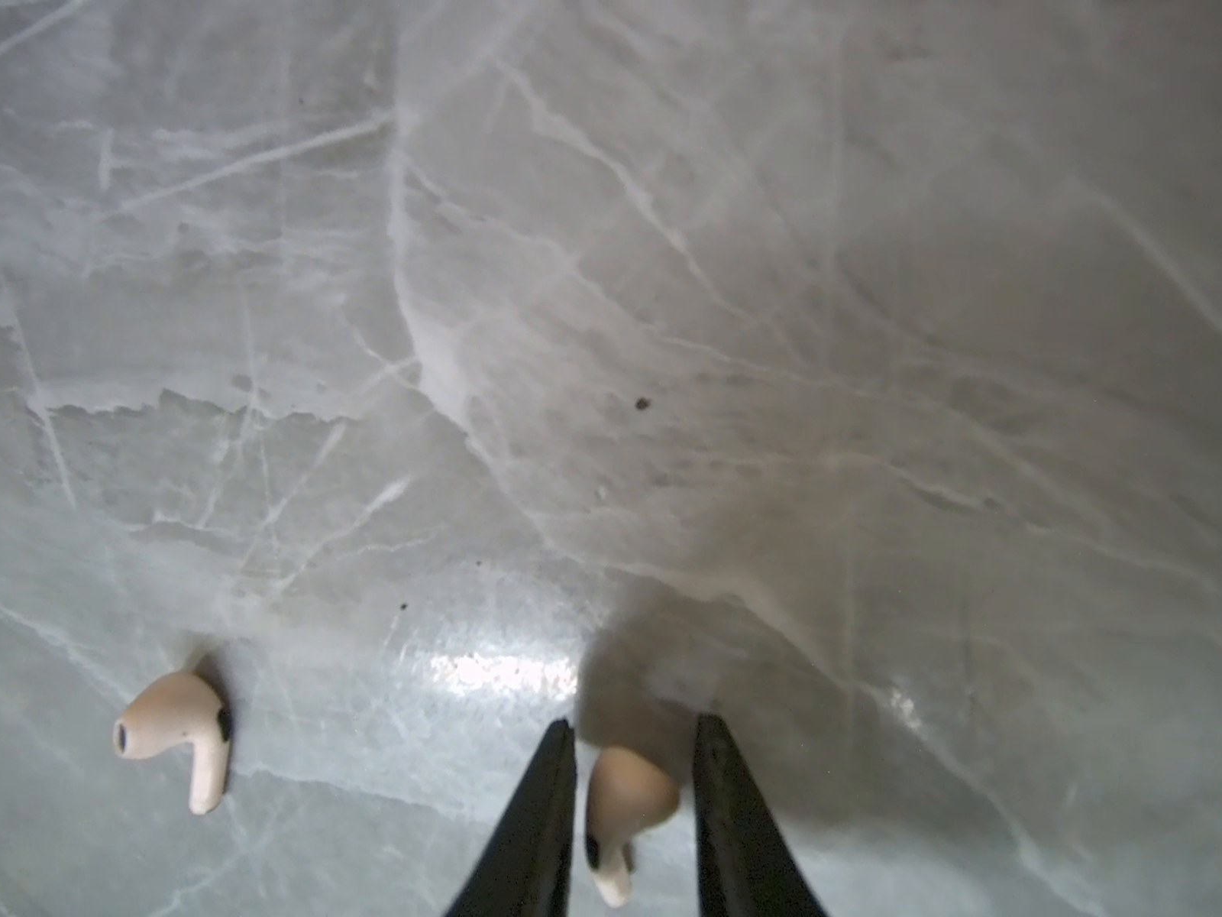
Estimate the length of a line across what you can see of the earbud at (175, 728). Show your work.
Actual span: about 2.5 cm
Edge pixels: (136, 698), (227, 768)
Span in the image = sqrt((227 - 136)^2 + (768 - 698)^2) = 115 px
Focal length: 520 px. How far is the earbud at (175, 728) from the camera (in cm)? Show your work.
Depth = focal length * actual span / span in the image = 520 * 2.5 / 115 = 11.3 cm
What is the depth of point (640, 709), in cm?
9.9
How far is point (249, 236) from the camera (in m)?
0.100
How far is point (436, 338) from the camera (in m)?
0.096
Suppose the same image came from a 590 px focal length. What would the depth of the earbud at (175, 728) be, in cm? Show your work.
Depth = focal length * actual span / span in the image = 590 * 2.5 / 115 = 12.8 cm
